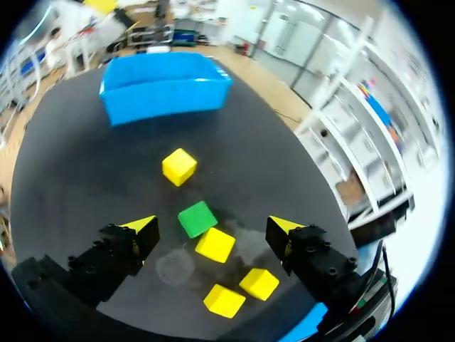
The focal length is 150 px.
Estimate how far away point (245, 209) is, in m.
0.20
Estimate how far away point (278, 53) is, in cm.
249.8
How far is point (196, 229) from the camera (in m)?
0.14
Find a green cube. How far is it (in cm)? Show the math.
Location: (197, 218)
Edge pixels: (189, 206), (205, 232)
Size in pixels = sqrt((205 - 189)^2 + (232 - 206)^2) = 31 px
Real size: about 3.1 cm
Depth = focal length * real size / size in pixels = 150 * 3.1 / 31 = 15.0 cm
